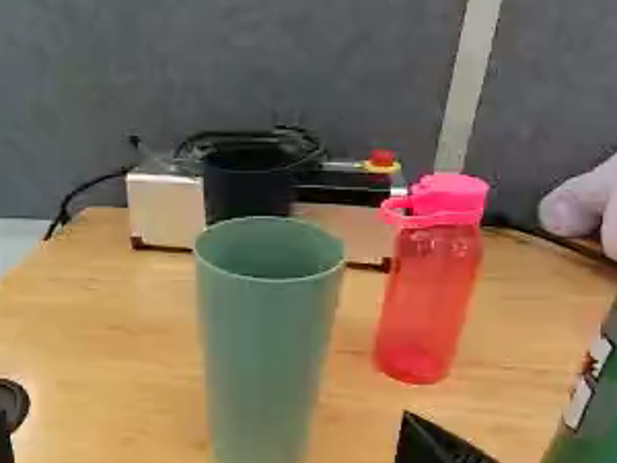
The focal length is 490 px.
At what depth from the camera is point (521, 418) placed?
1.355 ft

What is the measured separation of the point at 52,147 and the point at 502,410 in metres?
0.771

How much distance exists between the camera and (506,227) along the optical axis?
787 millimetres

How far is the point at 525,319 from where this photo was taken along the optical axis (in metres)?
0.559

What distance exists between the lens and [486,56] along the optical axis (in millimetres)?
761

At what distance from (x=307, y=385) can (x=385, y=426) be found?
12.9 cm

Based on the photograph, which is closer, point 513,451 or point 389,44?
point 513,451

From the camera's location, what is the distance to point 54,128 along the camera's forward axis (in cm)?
79.7

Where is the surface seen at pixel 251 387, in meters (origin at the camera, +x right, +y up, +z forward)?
(-0.033, -0.092, 0.278)

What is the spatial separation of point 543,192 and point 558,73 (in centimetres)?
16.4

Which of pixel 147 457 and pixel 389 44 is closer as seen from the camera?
pixel 147 457

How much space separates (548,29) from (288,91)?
336 mm

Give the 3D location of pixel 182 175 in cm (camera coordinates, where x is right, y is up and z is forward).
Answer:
(-16.4, 7.2, 63.1)

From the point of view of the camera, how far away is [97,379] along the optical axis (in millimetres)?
398

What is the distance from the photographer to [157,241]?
0.648 m

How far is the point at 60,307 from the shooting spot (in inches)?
19.72

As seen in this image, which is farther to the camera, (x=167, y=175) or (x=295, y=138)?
(x=295, y=138)

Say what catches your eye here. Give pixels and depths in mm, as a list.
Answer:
- pink bottle [432,293]: 412 mm
- box [165,208]: 633 mm
- green cup [266,363]: 269 mm
- grey divider [188,3]: 734 mm
- black cup [247,182]: 429 mm
